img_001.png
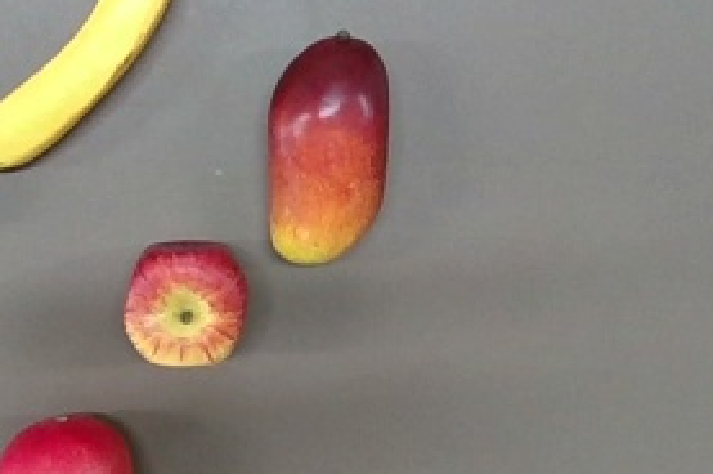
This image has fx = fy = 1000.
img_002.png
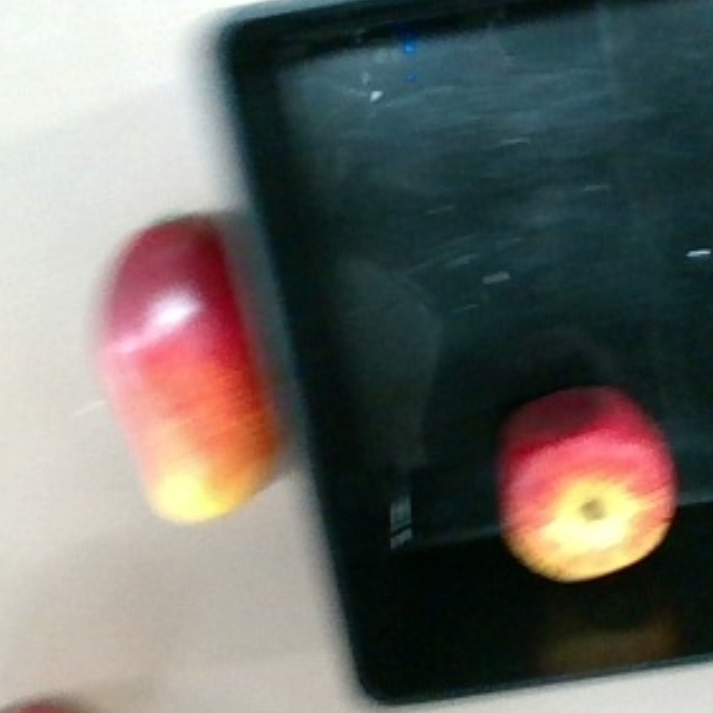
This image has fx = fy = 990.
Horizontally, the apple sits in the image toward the right.
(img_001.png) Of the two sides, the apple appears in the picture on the left.
